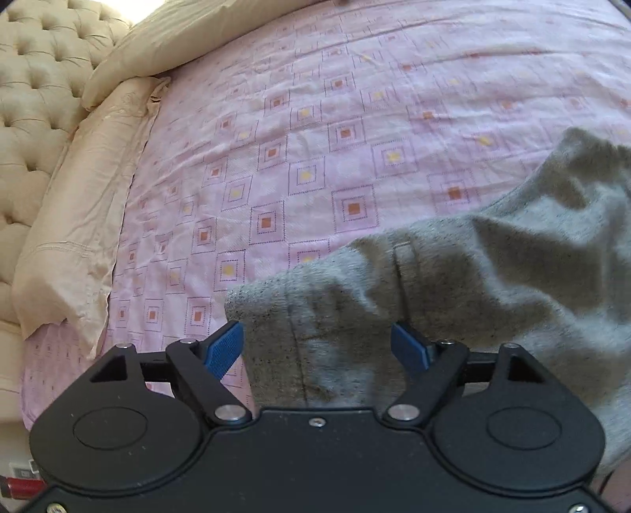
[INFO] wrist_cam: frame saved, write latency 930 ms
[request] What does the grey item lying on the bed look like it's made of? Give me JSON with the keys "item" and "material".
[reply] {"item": "grey item on the bed", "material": "fabric"}
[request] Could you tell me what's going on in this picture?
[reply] A black gripper with blue pads is held over a bed with a pink patterned sheet, where a grey garment lies near a cream pillow and a tufted headboard.
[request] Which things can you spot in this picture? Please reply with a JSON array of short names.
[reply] ["headboard", "pillow", "bed sheet", "grey garment", "black gripper with blue pads"]
[request] the depth at the pink patterned sheet at (x=315, y=130)?
[reply] 29 cm
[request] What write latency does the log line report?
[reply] The log line reports a write latency of 930 ms.
